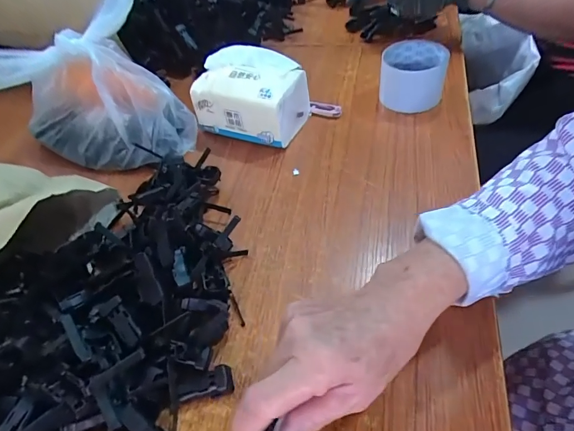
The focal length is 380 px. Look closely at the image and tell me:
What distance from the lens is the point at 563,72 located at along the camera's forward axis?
24.98 inches

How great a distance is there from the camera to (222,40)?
705 millimetres

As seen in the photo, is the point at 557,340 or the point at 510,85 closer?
the point at 557,340

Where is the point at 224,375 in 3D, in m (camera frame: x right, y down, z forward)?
(-0.050, 0.128, 0.305)

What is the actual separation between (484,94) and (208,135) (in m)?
0.47

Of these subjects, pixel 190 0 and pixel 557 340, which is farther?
pixel 190 0

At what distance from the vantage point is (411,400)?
0.29 m

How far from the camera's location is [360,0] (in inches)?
28.69

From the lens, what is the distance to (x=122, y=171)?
0.50 m

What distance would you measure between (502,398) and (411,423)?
0.231 ft

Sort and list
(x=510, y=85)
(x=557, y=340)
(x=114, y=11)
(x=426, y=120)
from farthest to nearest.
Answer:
1. (x=510, y=85)
2. (x=426, y=120)
3. (x=114, y=11)
4. (x=557, y=340)

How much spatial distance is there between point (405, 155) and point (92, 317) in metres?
0.37

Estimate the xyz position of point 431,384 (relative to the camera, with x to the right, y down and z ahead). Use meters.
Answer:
(0.112, 0.131, 0.296)

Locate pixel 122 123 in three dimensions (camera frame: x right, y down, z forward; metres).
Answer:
(-0.207, -0.116, 0.480)

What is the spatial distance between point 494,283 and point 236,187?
29.2 centimetres

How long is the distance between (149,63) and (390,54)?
0.41m

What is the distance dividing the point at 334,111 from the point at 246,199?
0.606 ft

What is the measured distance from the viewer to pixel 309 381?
21.6cm

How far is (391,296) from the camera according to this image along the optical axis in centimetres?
25.7

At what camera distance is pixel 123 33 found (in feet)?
2.08

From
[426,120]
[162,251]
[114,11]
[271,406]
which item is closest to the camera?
[271,406]

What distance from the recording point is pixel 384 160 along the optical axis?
1.504ft

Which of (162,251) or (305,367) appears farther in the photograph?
(162,251)
